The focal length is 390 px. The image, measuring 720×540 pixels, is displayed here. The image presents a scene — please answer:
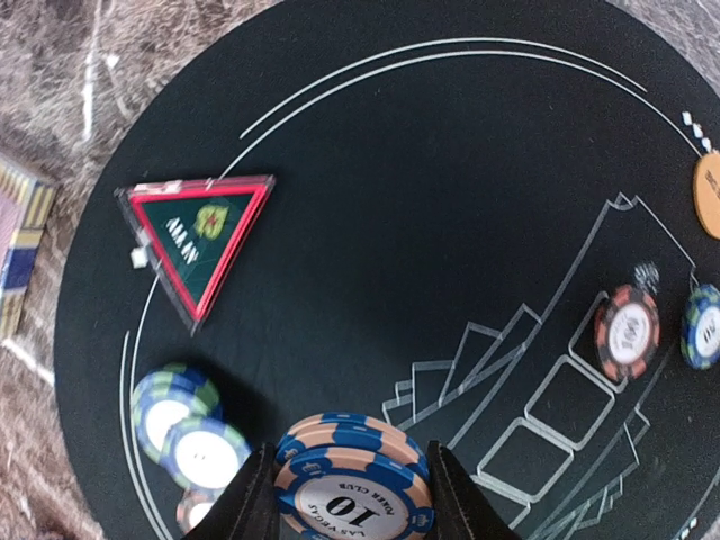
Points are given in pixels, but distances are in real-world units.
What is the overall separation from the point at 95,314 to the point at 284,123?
0.121m

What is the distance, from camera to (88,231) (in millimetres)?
148

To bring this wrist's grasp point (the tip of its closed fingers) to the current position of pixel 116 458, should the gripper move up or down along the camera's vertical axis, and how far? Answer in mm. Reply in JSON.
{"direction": "down", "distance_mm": 44}

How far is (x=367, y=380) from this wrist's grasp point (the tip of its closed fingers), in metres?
0.061

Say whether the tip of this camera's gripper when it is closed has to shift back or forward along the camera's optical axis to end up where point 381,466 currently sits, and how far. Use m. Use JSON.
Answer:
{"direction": "back", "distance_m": 0.018}

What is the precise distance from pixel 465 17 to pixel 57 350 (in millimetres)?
251

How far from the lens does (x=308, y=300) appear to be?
0.151 meters

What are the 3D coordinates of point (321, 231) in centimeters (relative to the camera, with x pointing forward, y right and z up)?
(14.9, -1.1, 1.5)

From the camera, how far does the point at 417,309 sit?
0.152 metres

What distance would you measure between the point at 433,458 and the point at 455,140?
0.119 m

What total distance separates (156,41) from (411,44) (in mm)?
117

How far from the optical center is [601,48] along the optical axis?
0.470 ft

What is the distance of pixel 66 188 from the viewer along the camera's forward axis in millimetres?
149

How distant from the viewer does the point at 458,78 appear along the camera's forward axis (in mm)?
145

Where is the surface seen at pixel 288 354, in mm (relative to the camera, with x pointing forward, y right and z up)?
(153, -25, -34)

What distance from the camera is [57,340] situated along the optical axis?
152 mm

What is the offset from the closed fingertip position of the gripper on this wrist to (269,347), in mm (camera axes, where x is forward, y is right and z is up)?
(59, -33, 21)

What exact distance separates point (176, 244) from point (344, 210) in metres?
0.069

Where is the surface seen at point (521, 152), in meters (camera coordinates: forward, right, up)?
(0.147, 0.073, 0.050)

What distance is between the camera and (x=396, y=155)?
147 mm

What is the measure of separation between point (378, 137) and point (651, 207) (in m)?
0.140

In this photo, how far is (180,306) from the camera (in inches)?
5.85
